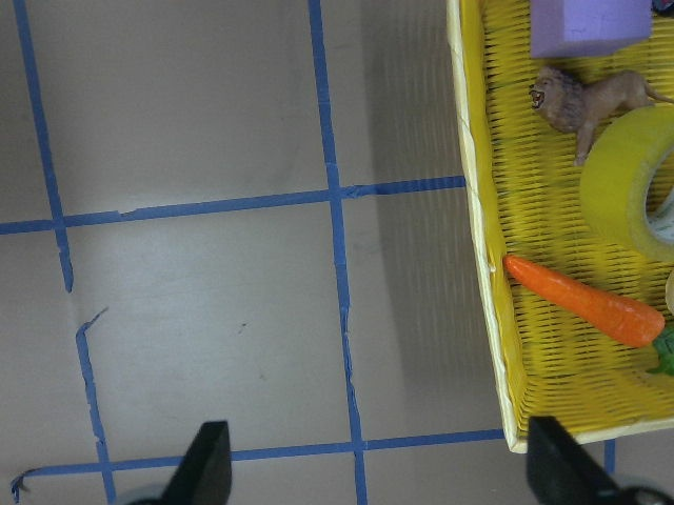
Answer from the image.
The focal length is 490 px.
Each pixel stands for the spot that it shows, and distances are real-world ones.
Point x=74, y=36 and point x=46, y=323 sit about 0.253 m from each other.
The z-distance from the camera to point x=430, y=204 is 0.420 m.
Measured point to point, point x=53, y=363 and point x=45, y=145 are 0.199 m apart.
The camera sees point x=597, y=141 at a depth of 0.372 m.
Between point x=7, y=482 and point x=74, y=36, the greater distance from the camera belongs to point x=7, y=482.
From where the picture was taken, point x=53, y=363 is about 0.453 m away.
